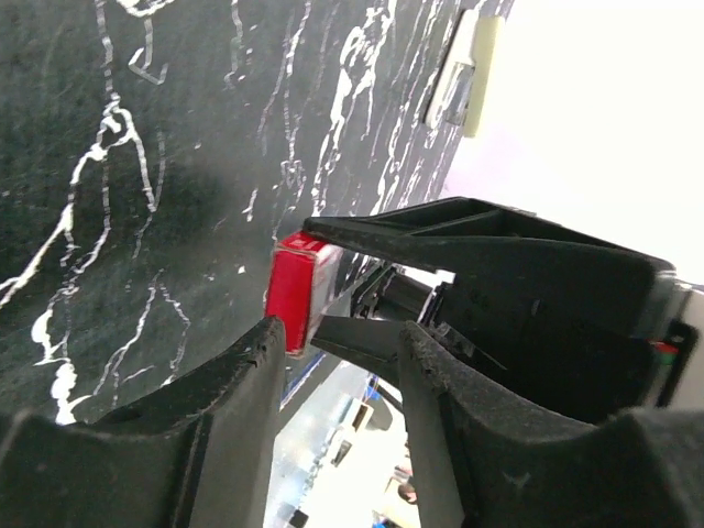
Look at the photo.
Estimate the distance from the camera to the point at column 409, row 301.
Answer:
560 millimetres
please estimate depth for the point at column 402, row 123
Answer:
389 millimetres
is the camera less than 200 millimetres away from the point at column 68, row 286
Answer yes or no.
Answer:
Yes
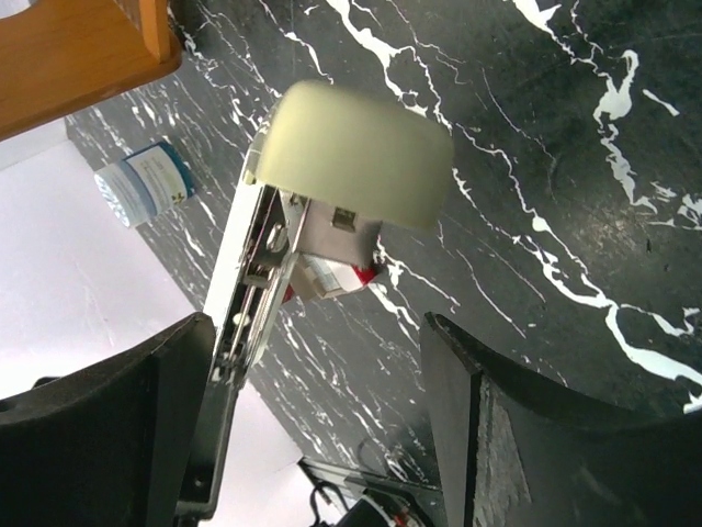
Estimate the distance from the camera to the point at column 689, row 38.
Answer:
125 millimetres
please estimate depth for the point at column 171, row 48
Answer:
321 millimetres
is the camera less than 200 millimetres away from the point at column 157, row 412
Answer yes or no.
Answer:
Yes
